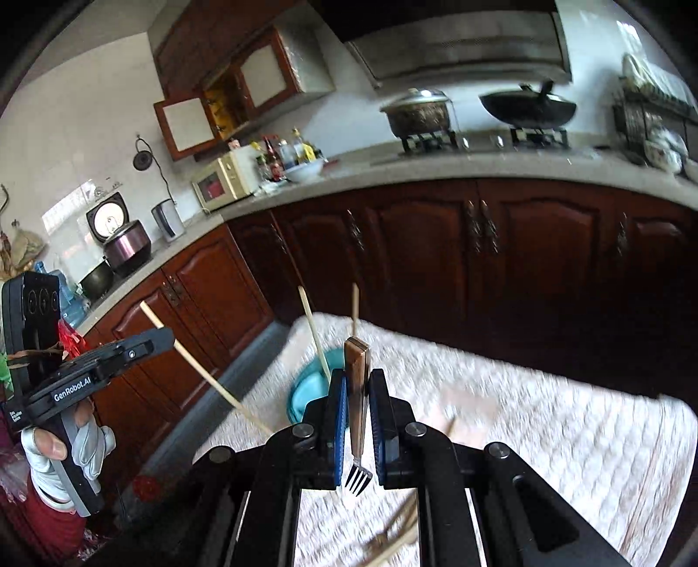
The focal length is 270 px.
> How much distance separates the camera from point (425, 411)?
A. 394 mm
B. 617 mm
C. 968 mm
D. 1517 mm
A. 394 mm
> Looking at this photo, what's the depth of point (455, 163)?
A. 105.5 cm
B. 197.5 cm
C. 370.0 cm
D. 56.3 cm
D. 56.3 cm
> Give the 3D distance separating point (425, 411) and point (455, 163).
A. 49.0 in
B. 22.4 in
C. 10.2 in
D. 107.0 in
B. 22.4 in
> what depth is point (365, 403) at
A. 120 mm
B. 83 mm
A. 120 mm
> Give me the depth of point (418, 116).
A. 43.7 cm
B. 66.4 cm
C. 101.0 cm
B. 66.4 cm
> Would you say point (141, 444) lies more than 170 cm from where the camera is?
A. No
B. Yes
A. No
